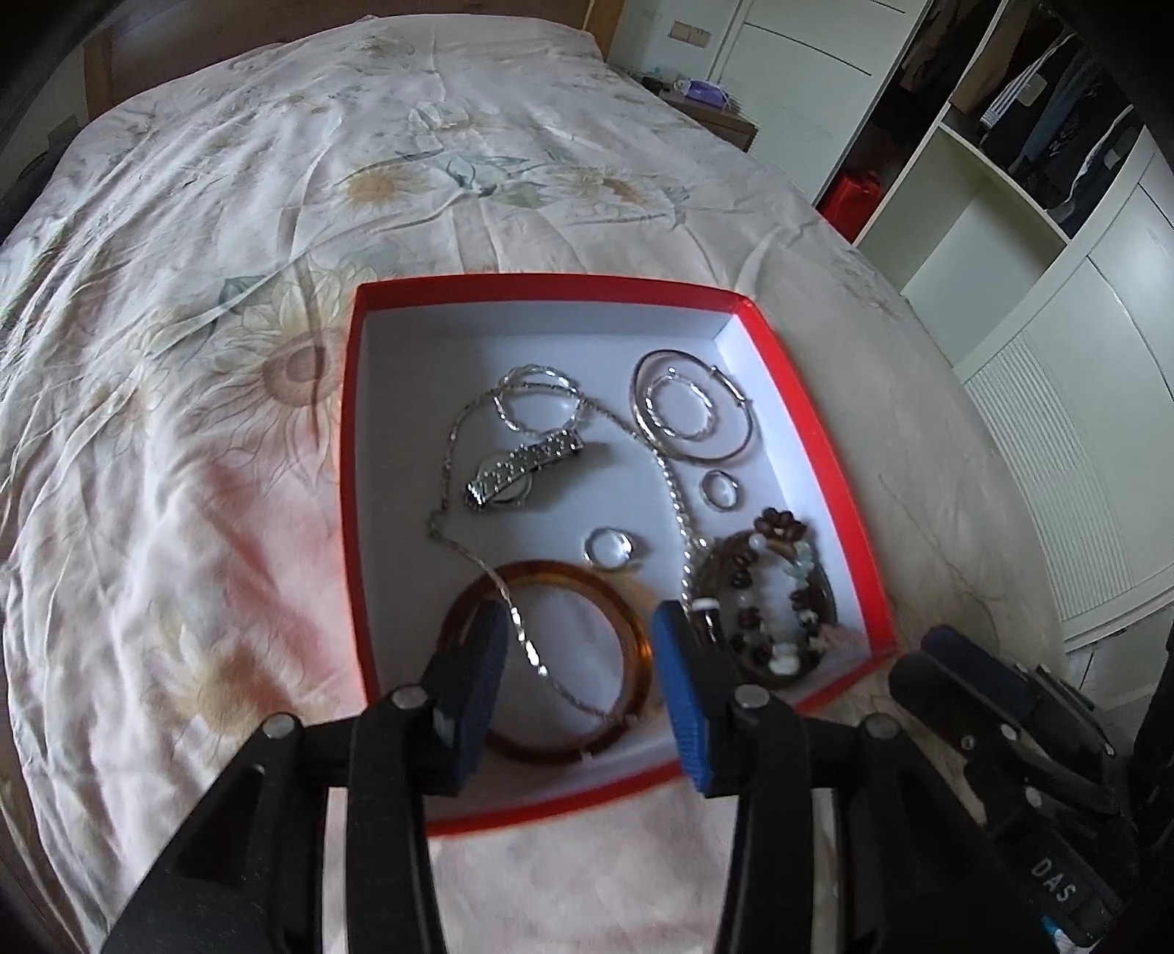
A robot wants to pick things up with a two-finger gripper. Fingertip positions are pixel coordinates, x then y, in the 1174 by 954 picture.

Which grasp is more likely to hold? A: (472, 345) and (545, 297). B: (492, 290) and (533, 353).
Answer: B

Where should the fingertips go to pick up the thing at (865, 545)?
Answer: [[305, 472], [422, 455]]

